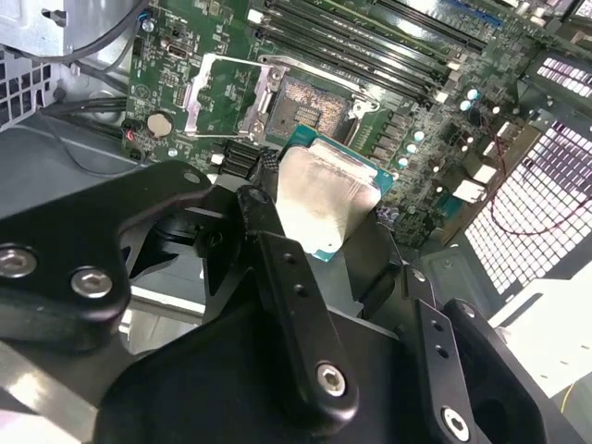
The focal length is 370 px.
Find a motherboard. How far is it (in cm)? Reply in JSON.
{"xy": [405, 80], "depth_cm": 28.3}
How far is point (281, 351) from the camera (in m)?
0.07
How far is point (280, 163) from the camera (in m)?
0.14
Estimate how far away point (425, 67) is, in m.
0.28
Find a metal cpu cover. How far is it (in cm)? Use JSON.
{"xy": [329, 187], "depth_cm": 14.4}
